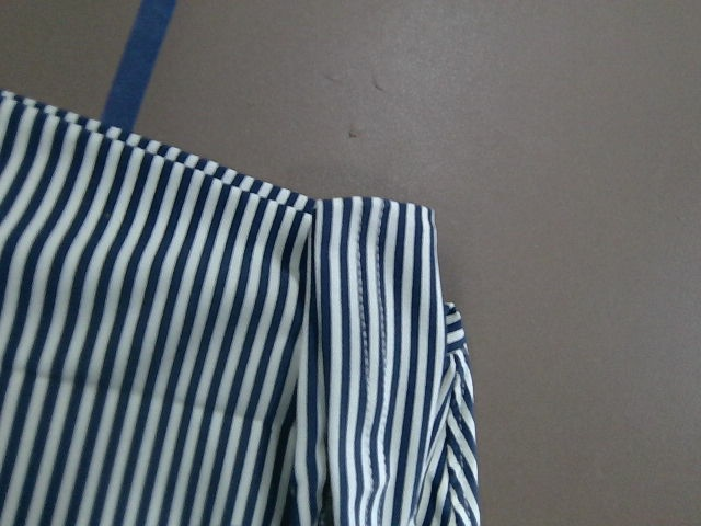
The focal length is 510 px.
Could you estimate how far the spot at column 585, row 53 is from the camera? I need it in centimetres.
21.7 cm
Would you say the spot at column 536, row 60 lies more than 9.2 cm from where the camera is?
yes
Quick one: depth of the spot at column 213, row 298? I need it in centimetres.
15.4 cm
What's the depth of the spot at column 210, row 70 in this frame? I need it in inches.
6.6 in
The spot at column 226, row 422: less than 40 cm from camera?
yes
